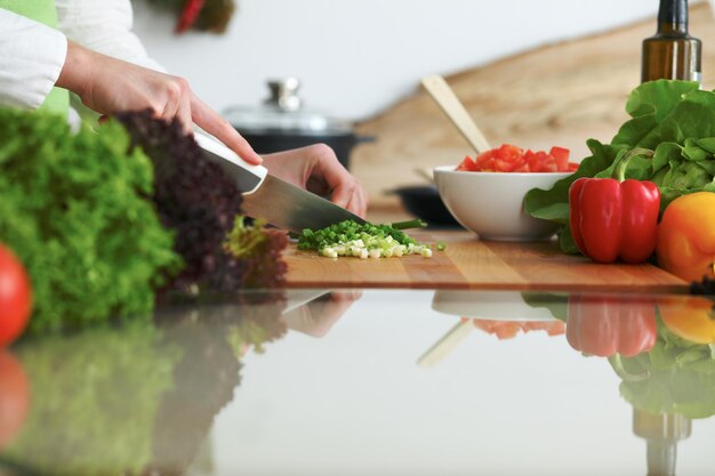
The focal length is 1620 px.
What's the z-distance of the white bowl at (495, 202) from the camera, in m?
I'd estimate 1.853 meters.
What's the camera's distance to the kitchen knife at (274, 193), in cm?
Its depth is about 171.9 centimeters.
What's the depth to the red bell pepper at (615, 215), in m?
1.643 meters or so.
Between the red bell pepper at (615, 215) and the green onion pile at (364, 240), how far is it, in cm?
Close to 25.5 centimeters.
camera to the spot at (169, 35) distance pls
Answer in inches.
That's 118.6 inches.
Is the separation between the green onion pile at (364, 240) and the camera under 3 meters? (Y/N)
Y
